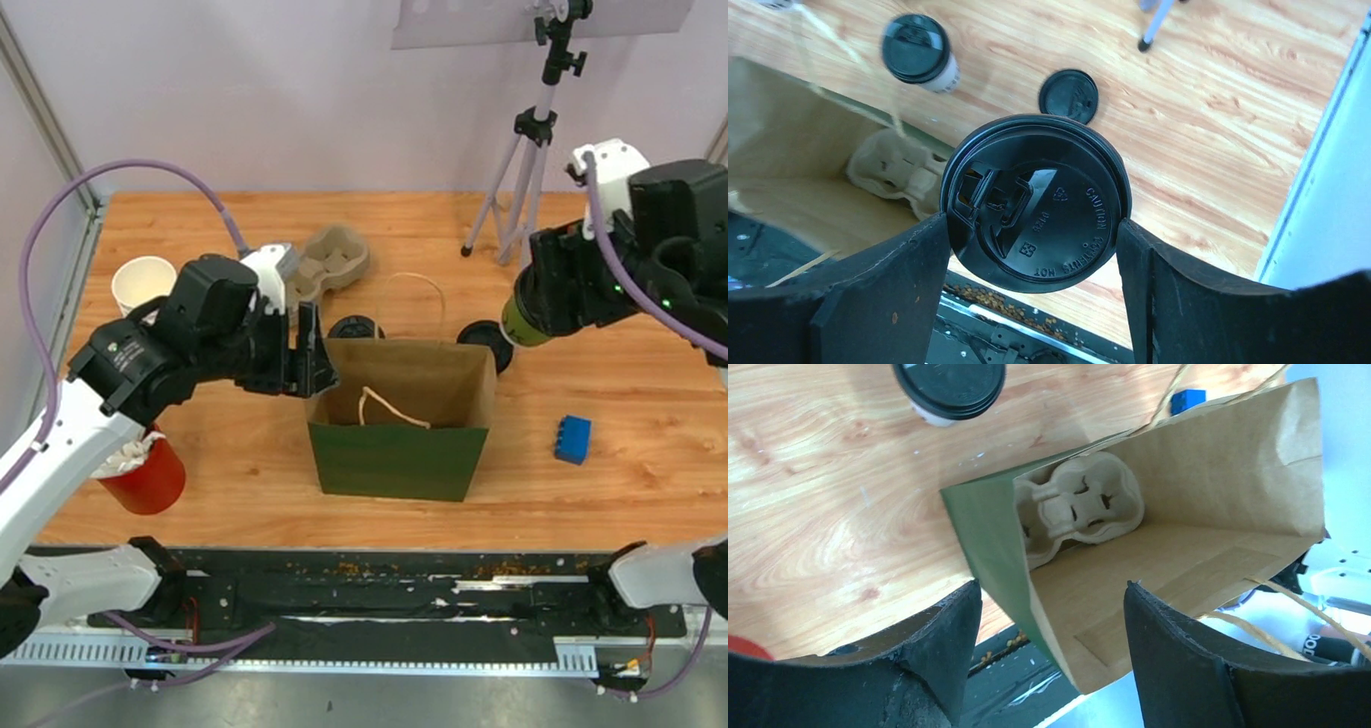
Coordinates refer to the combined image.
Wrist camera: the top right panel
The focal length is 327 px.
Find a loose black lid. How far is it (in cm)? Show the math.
Pixel: (1068, 94)
Opposite edges: (1041, 86), (1097, 101)
Size in pixels = √((1097 − 1041)² + (101 − 86)²) = 58 px
Actual size ≈ 9.0 cm
Depth = focal length × actual size ÷ size in pixels = 327 × 9.0 ÷ 58 = 50.7 cm
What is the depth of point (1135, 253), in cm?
11.0
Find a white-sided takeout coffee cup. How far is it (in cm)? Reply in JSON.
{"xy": [917, 49], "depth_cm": 41.2}
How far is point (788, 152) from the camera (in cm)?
33.7
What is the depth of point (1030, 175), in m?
0.14
